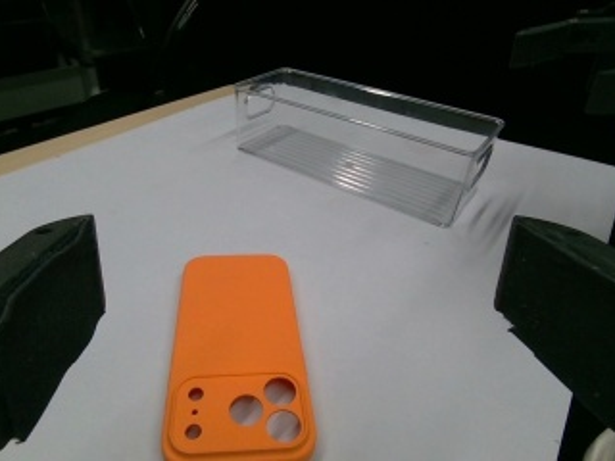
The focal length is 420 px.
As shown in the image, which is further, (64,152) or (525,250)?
(64,152)

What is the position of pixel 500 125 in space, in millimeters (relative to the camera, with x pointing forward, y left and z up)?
(398, -177, 96)

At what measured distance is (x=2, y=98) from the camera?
4.699 ft

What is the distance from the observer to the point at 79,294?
0.250 ft

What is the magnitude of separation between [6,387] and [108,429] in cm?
17.8

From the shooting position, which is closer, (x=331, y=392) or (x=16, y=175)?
(x=331, y=392)

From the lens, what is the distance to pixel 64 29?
1621mm

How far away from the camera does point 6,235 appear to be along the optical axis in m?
0.32

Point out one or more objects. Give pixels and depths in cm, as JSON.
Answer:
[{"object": "case", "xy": [239, 354], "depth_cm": 23.7}]

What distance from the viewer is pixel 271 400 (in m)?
0.22

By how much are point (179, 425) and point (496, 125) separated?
0.37 m

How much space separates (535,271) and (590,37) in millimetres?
313

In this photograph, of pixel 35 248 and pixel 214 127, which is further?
pixel 214 127

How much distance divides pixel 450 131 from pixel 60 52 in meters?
1.80

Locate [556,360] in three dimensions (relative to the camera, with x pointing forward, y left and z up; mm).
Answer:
(73, -42, -22)

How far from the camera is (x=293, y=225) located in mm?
370

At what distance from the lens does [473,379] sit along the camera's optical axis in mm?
254

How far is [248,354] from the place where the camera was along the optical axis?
0.24 meters
